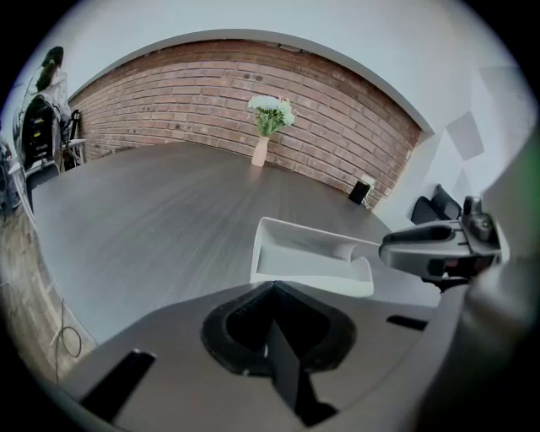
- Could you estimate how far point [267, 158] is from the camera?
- 69.3 cm.
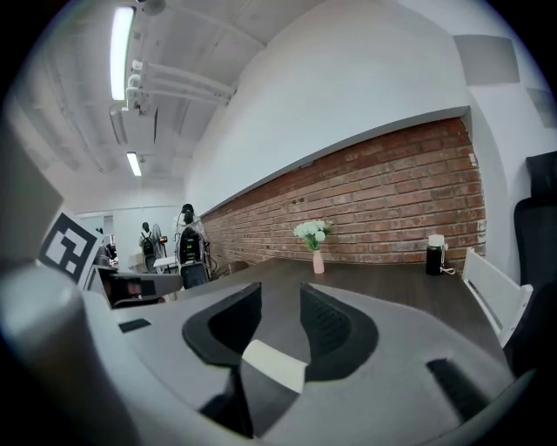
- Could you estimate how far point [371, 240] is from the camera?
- 63.0 cm.
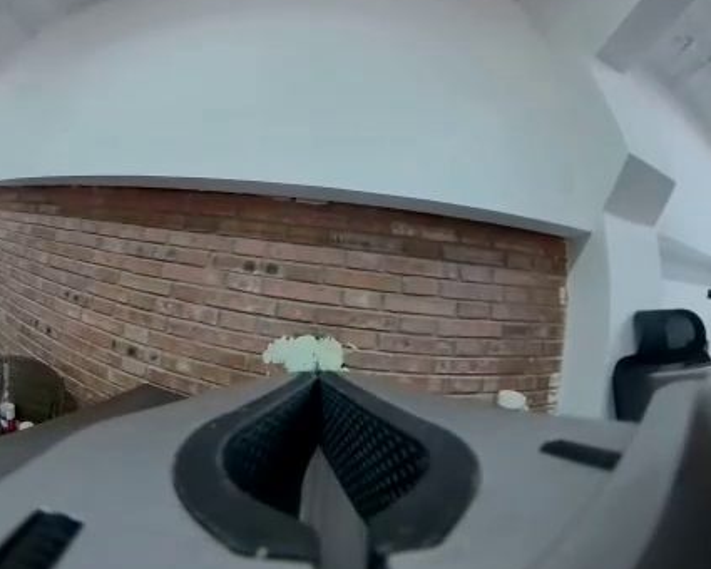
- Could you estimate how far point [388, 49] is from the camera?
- 68.0 cm.
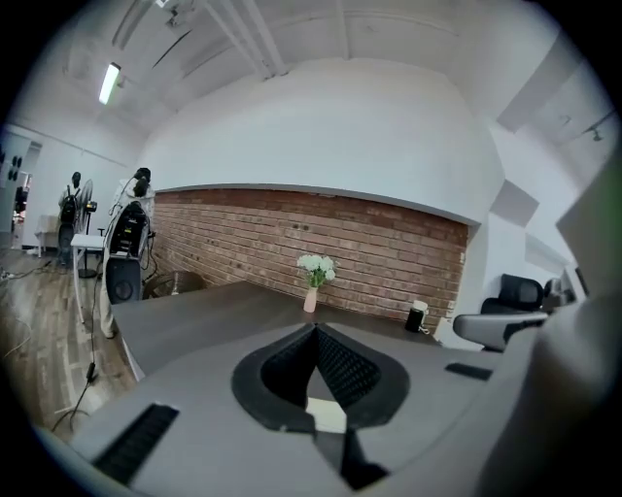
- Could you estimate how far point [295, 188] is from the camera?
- 86.8 cm.
